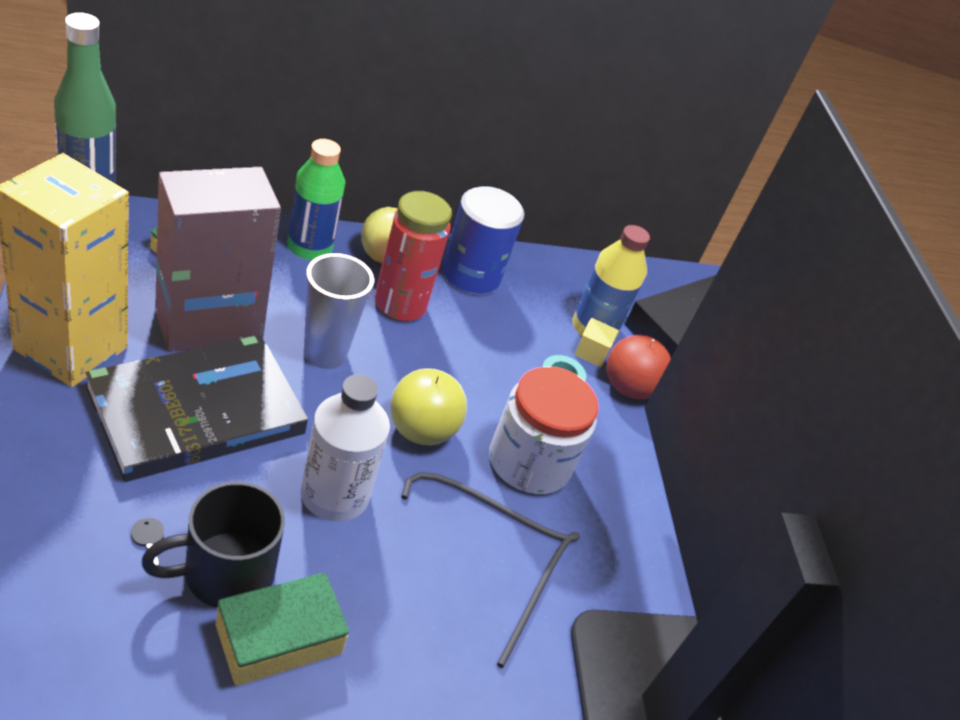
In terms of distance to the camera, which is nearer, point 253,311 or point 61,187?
point 61,187

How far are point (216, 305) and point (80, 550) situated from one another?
275 mm

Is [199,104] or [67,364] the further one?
[199,104]

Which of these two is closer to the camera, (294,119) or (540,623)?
(540,623)

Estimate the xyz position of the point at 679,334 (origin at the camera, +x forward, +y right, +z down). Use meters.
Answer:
(1.177, 0.235, -0.030)

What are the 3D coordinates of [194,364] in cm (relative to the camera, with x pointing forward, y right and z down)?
(98.7, -28.1, 0.4)

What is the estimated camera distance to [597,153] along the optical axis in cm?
160.1

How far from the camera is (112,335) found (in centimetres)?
97.4

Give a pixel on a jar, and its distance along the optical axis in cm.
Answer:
(413,255), 106.3 cm

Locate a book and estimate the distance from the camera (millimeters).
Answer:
(193, 406), 950 millimeters

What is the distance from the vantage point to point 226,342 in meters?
1.018

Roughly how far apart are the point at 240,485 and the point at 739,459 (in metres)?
0.411

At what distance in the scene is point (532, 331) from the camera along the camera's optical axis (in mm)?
1180

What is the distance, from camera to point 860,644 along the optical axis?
624mm

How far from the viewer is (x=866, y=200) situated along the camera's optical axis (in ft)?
2.217

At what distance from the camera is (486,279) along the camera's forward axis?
46.50 inches

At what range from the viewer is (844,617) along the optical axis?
643 millimetres

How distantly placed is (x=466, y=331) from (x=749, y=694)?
54.0 centimetres

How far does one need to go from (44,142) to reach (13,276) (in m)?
1.865
